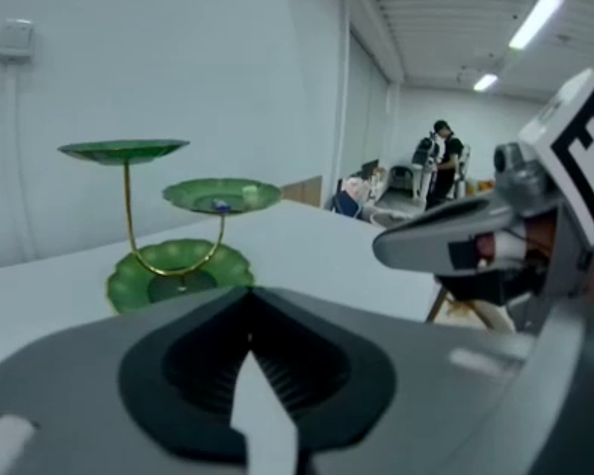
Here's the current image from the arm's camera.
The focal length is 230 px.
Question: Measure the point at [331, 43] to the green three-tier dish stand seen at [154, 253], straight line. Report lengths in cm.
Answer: Approx. 182.2 centimeters

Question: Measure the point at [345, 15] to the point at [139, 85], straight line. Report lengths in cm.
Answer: Approx. 190.9 centimeters

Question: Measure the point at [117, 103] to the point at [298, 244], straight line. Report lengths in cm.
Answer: Approx. 61.3 centimeters

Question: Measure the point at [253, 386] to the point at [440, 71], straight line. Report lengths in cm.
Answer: Approx. 590.0 centimeters

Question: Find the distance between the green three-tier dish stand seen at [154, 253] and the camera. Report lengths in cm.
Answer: Approx. 40.3 centimeters

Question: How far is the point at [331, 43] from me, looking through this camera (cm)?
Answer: Approx. 132.8 centimeters

